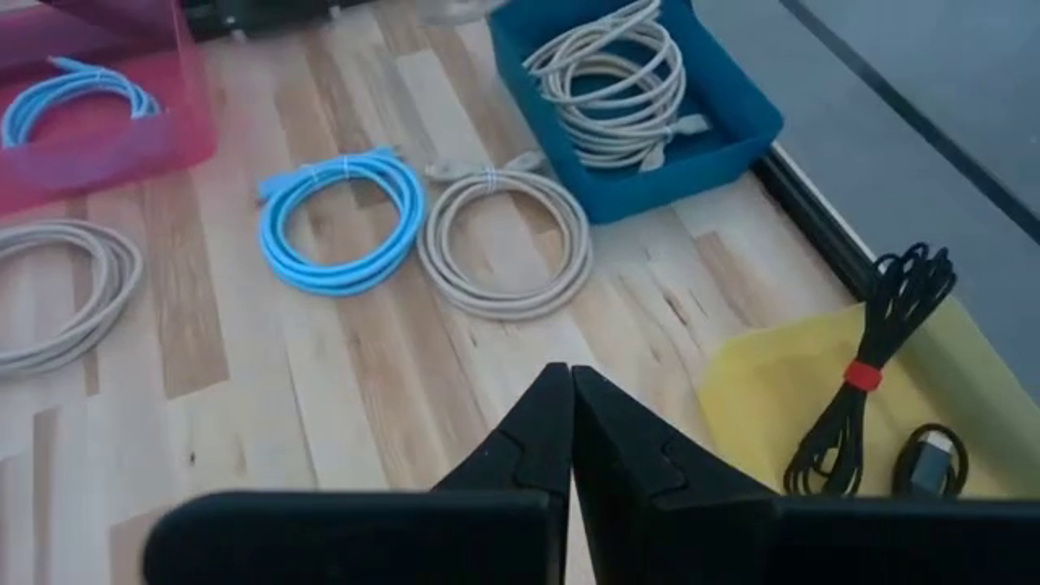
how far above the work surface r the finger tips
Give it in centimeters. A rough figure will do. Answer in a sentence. I'd estimate 28cm.
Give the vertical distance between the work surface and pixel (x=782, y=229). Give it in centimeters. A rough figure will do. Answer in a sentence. It's 0cm up.
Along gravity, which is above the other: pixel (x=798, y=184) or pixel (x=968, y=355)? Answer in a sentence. It's pixel (x=968, y=355).
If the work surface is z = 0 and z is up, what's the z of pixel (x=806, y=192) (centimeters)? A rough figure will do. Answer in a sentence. Its height is 2cm.
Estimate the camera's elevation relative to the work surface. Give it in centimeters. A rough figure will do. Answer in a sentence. It's 39cm up.
